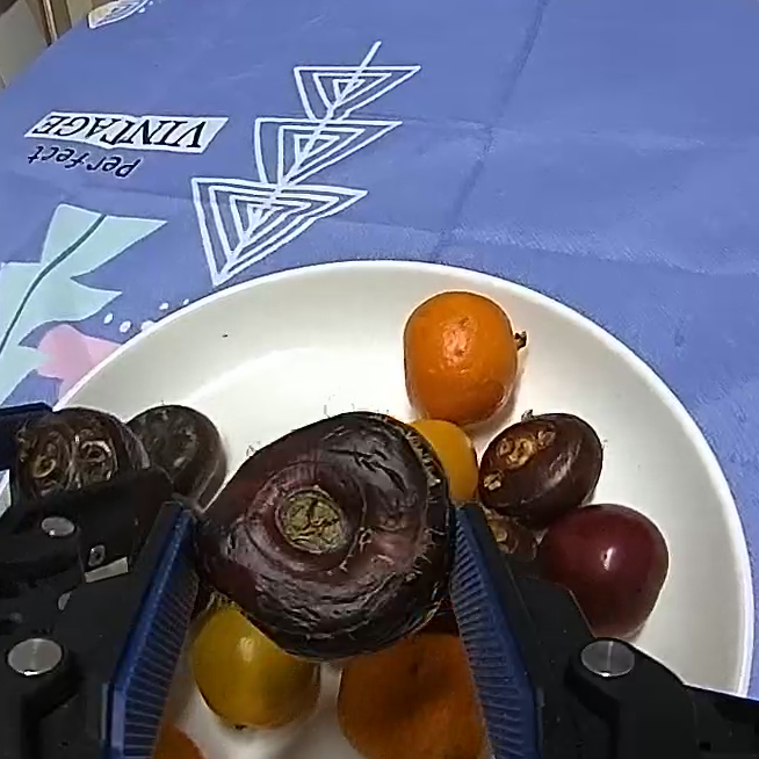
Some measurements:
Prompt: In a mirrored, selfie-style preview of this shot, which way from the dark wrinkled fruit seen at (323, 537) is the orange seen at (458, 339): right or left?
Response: left

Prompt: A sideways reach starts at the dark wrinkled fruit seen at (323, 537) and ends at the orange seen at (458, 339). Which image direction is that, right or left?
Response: right

